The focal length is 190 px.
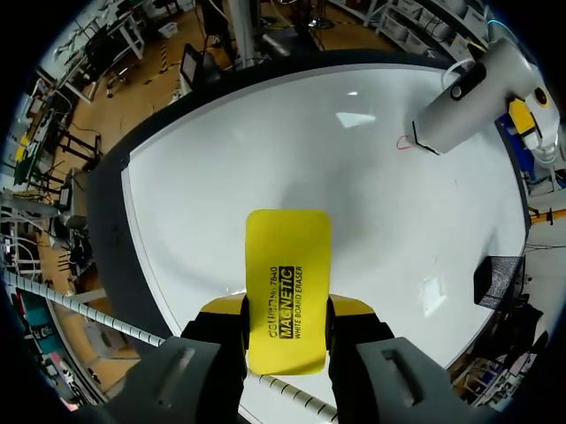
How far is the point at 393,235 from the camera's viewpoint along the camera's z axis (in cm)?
18.7

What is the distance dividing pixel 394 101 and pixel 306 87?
137mm

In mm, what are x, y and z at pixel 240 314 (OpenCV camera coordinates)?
(-22, 46, 75)

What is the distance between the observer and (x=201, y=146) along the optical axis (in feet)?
0.634

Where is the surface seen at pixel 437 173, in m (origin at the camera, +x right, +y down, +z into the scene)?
(0.213, -0.061, 0.197)

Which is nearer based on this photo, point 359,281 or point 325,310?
point 325,310

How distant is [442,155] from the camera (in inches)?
7.92

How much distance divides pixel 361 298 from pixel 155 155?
1.010 ft

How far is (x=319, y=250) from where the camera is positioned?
0.096 m

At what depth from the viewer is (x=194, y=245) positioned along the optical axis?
0.181m

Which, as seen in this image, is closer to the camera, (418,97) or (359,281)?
(359,281)

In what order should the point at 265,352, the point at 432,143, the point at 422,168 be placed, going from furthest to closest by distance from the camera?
the point at 422,168, the point at 432,143, the point at 265,352

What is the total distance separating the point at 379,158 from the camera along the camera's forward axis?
0.643ft

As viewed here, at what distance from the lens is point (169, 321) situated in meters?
0.170

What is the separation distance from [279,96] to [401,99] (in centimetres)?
19.2

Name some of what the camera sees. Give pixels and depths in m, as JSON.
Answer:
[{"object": "eraser", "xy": [287, 251], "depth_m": 0.094}]

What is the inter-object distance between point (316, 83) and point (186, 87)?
89.8 cm

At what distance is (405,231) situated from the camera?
188 mm
